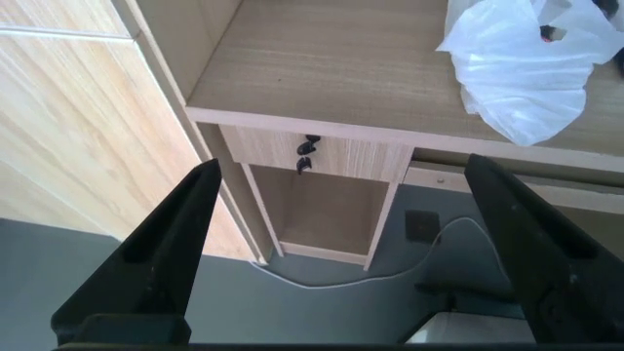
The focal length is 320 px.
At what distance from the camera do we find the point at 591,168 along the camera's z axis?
0.399m

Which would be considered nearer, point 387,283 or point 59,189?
point 59,189

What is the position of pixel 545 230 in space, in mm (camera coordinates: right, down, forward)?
(68, 14, 92)

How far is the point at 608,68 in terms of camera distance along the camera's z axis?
440mm

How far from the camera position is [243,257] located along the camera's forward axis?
926 mm

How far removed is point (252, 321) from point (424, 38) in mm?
851

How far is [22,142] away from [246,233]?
45.9 centimetres

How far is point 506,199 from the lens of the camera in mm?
104

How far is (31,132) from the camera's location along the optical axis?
1.678 feet

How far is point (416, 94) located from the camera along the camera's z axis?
1.401 feet

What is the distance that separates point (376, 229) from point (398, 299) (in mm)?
353

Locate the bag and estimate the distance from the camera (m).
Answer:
(523, 63), 0.330 m

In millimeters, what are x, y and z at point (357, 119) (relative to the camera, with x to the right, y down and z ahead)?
(58, -78, 407)

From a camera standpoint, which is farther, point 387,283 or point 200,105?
point 387,283

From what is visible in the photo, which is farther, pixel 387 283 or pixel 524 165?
pixel 387 283

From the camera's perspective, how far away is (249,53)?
1.551ft

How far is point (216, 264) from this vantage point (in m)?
1.029

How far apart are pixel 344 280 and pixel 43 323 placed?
2.997 feet
